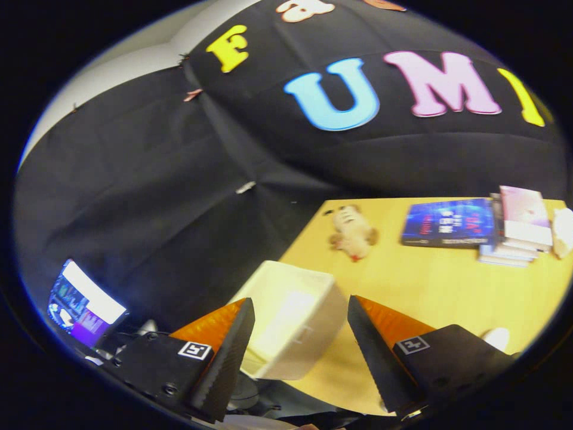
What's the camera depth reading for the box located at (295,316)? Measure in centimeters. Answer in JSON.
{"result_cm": 45.4}

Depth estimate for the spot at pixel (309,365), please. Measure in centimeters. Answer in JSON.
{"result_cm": 29.2}

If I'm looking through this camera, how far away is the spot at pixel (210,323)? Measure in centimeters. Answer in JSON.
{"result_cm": 9.7}

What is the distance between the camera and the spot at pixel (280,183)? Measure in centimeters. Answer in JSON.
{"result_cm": 110.8}

